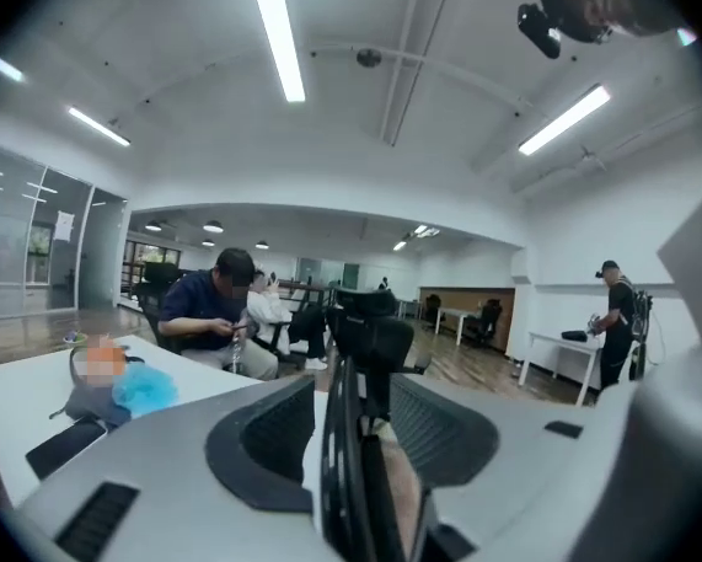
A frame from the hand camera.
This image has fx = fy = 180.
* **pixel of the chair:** (373, 338)
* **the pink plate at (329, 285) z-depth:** pink plate not found
